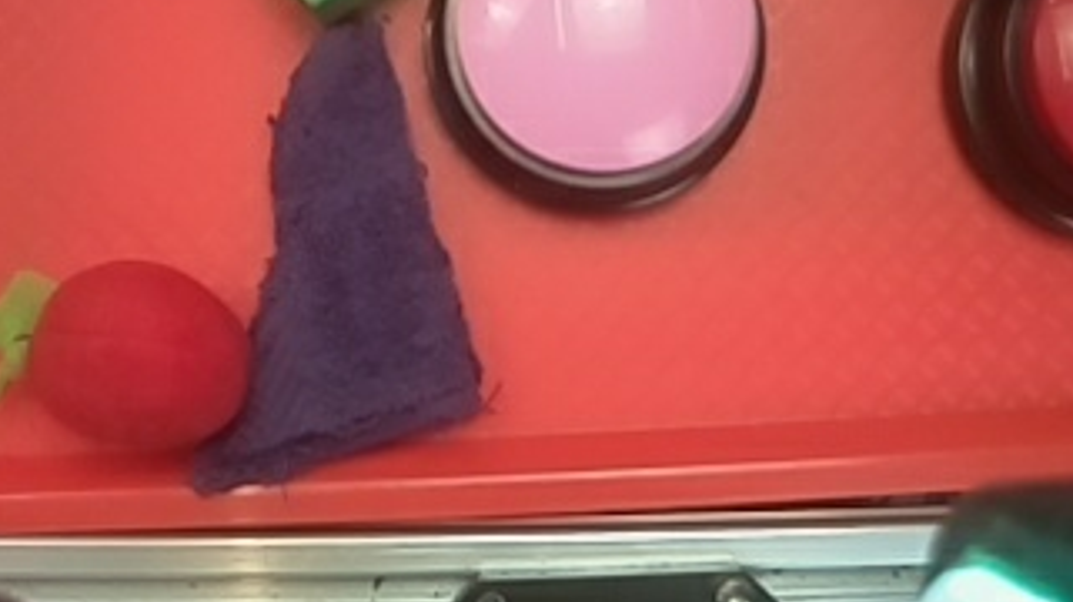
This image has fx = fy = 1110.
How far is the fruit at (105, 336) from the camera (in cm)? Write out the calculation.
Actual size ≈ 4.1 cm
Opposite edges: (105, 265), (105, 446)
Size in the image = 446 − 265 = 181 px
Depth = focal length × actual size / size in the image = 1110 × 4.1 / 181 = 25.1 cm
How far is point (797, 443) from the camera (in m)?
0.274
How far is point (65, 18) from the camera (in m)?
0.285
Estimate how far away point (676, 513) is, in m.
0.275
